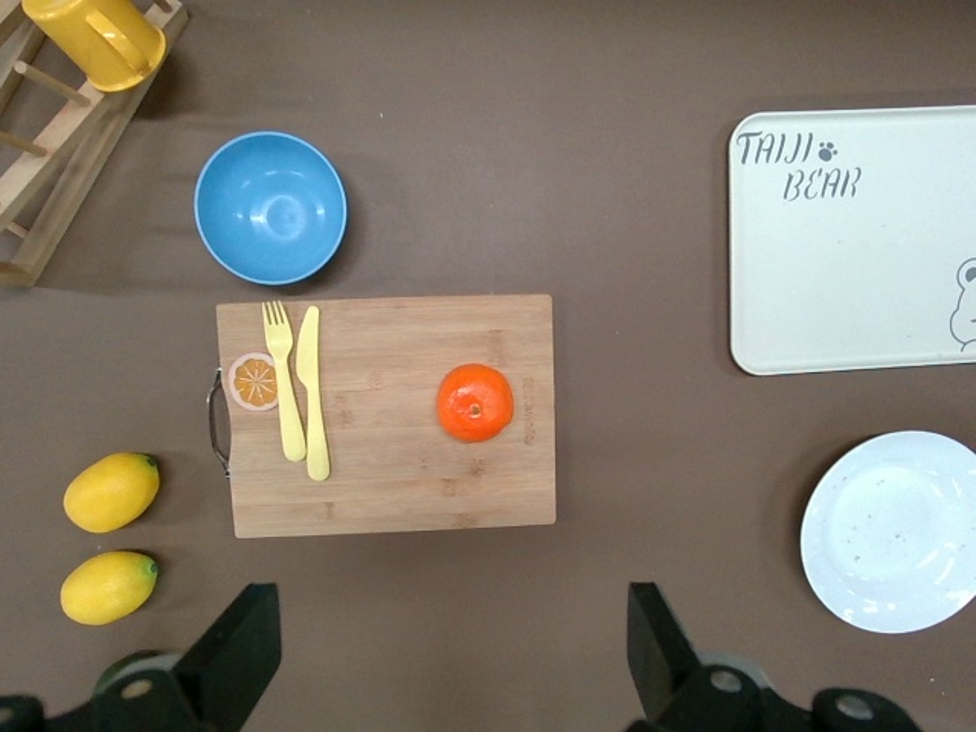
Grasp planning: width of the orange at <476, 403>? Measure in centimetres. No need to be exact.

The orange at <476, 403>: about 7 cm.

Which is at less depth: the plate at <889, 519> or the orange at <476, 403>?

I'd say the orange.

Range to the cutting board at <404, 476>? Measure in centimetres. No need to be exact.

Close to 60 cm.

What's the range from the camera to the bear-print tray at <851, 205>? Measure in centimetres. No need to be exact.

I'd estimate 61 cm.

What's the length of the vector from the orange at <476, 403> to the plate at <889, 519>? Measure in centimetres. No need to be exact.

49 cm or so.

